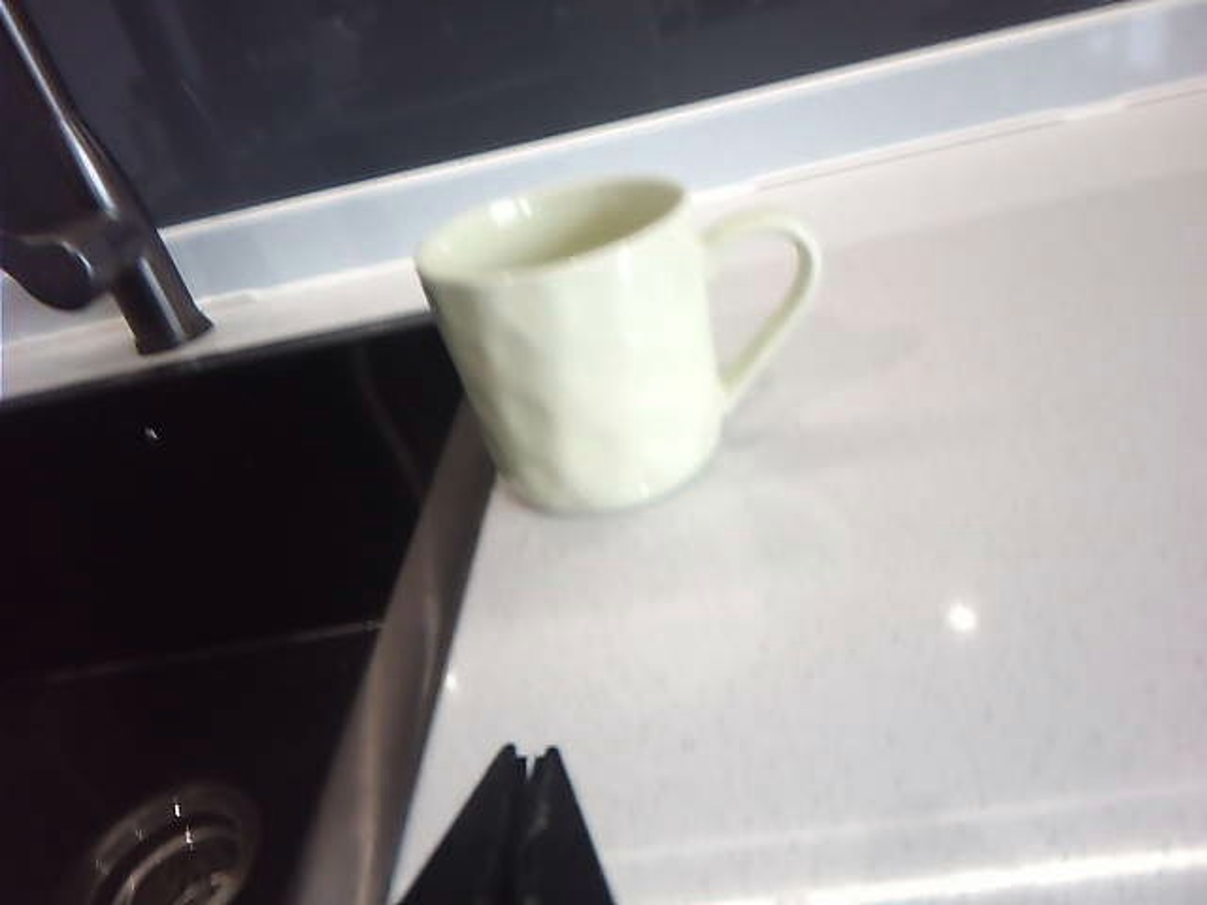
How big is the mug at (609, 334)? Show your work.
True size ≈ 12.3 cm
Edges: (466, 392), (818, 252)
Size in pixels = √((818 − 466)² + (392 − 252)²) = 379 px
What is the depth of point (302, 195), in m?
0.590
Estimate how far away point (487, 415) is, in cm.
28.5
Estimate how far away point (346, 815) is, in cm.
20.8
